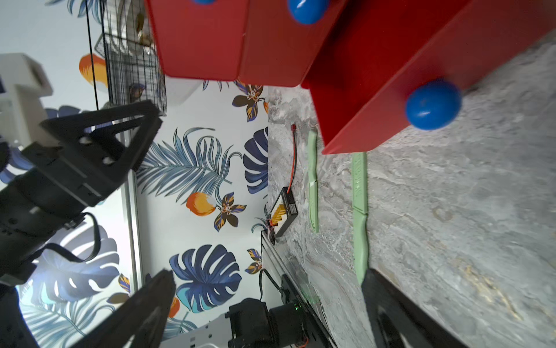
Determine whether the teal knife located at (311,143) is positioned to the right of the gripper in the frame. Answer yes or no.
yes
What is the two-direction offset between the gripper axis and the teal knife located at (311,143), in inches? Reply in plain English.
Aligning the claw with the teal knife located at (311,143) in the gripper's frame takes 2.8 in to the right and 1.0 in down.
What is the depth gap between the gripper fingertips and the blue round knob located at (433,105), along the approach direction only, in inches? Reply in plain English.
Depth-wise, along the approach, the blue round knob located at (433,105) lies in front of the fingers by 2.6 in.
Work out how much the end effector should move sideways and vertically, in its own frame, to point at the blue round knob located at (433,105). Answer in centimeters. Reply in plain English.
Aligning the claw with the blue round knob located at (433,105) in the end effector's frame takes 10.3 cm to the right and 6.7 cm up.
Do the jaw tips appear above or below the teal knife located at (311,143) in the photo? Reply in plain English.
In the photo, the jaw tips are below the teal knife located at (311,143).
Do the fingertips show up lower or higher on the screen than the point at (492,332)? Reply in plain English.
In the frame, the fingertips appear higher than the point at (492,332).
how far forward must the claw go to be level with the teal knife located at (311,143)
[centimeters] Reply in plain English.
Along the gripper's pointing direction, the teal knife located at (311,143) lies ahead of the fingertips by 26.4 cm.
